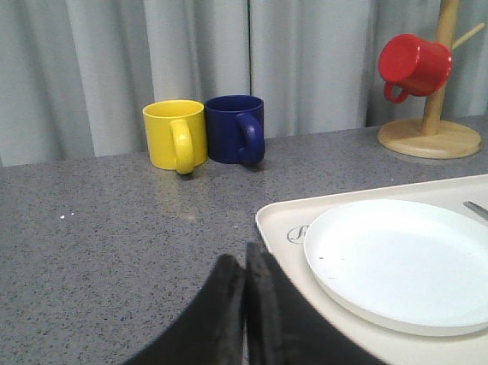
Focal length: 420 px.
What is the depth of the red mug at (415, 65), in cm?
57.6
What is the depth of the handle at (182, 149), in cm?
57.8
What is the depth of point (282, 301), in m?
0.09
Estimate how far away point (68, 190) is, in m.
0.57
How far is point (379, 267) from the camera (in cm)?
39.0
